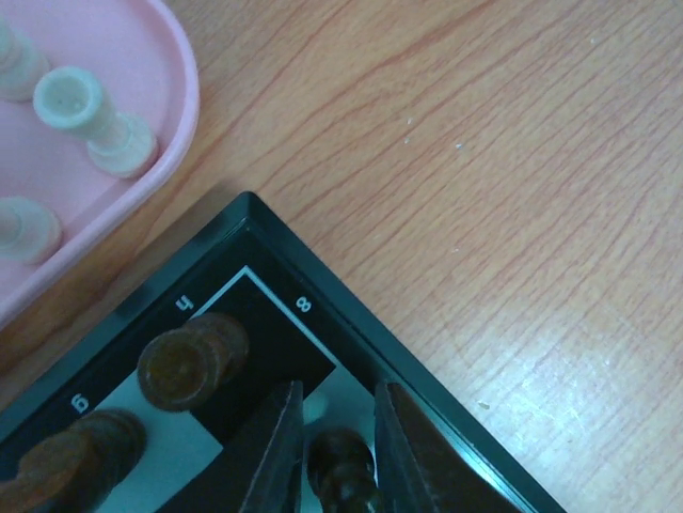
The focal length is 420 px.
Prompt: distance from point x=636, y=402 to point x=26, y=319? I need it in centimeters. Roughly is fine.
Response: approx. 17 cm

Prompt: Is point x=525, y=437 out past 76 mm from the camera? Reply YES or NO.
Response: YES

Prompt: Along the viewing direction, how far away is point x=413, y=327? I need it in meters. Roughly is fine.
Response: approx. 0.12 m

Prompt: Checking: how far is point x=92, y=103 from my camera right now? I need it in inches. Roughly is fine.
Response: approx. 3 in

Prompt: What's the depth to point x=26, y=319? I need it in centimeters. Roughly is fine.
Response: approx. 11 cm

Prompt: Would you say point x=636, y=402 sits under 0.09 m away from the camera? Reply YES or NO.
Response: NO

